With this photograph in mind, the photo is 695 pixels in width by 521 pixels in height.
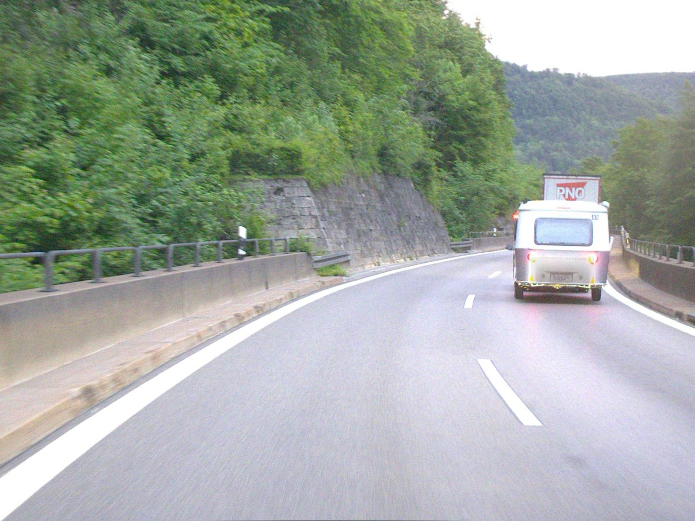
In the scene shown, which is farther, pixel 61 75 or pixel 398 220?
pixel 398 220

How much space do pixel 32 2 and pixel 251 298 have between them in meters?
19.6

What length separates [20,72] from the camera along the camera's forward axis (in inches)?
1363

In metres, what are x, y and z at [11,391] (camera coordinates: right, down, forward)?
(-2.75, 1.07, 12.12)

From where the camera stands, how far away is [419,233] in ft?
221

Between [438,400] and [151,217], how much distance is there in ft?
78.4

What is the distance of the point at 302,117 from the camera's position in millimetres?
50339

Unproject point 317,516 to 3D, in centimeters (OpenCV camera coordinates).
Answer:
(-16, 139, 816)

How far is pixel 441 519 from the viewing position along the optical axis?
8.11 meters

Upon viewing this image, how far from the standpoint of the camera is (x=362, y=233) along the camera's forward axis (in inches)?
2047

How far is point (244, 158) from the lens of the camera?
45946mm

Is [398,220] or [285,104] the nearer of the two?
[285,104]

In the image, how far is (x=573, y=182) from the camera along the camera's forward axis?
65427 millimetres

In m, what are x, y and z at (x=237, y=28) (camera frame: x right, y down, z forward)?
(-3.79, -7.94, 51.13)

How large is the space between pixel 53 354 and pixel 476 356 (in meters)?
6.69

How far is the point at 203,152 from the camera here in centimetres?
4132

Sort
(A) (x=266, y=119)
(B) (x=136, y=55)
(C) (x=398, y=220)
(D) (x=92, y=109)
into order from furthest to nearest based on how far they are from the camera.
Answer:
(C) (x=398, y=220) → (A) (x=266, y=119) → (B) (x=136, y=55) → (D) (x=92, y=109)

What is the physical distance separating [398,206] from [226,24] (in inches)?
701

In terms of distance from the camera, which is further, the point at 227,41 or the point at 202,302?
the point at 227,41

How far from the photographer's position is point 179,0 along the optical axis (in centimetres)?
5021

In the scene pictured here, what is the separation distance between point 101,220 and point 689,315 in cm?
1209

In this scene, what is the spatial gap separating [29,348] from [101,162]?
2286 centimetres

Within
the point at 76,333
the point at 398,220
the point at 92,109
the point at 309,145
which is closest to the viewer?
the point at 76,333
